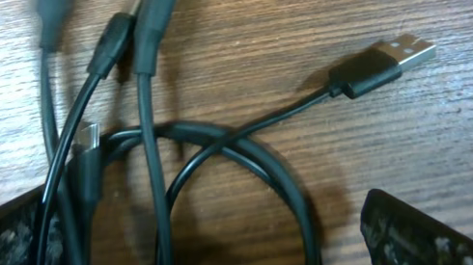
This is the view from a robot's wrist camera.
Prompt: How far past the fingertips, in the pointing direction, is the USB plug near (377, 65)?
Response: 2.5 cm

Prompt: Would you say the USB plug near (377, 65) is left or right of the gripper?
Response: right

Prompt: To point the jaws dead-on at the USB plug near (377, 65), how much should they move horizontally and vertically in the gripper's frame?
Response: right by 5.4 cm and up by 3.6 cm

